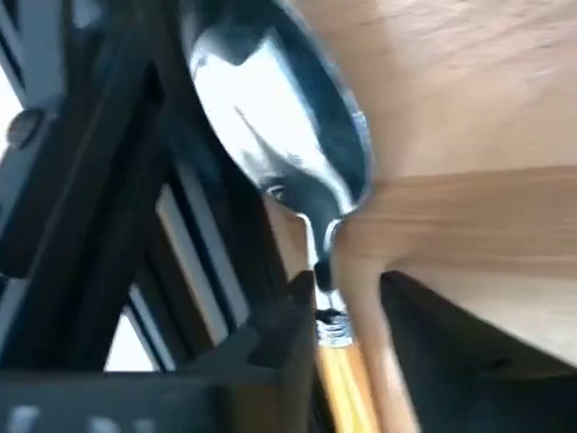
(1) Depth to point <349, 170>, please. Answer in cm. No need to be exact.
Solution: 9 cm
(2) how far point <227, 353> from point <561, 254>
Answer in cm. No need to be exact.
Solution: 6 cm
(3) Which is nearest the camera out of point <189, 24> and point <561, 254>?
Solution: point <561, 254>
